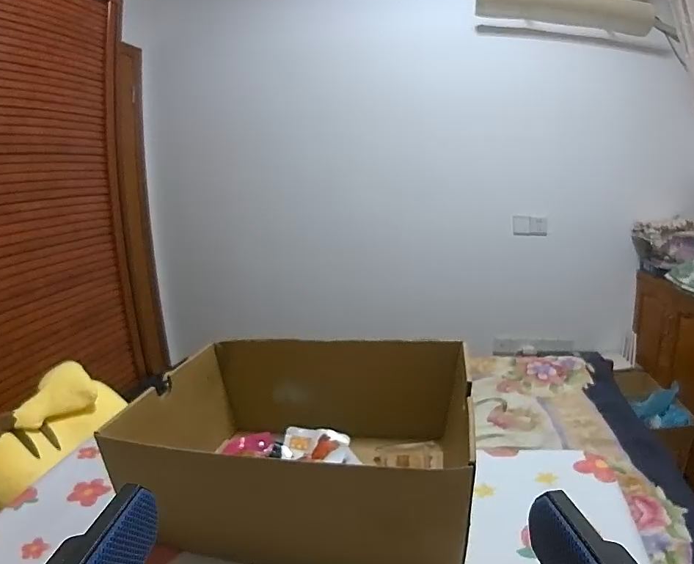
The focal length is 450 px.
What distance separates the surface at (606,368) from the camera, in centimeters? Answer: 133 centimeters
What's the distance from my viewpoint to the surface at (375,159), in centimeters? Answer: 212 centimeters
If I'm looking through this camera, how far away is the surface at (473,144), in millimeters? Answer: 2026 millimeters
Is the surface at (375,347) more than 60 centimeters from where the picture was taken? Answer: nope
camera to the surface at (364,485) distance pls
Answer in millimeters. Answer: 272 millimeters
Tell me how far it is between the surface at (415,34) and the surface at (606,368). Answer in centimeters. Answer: 171 centimeters
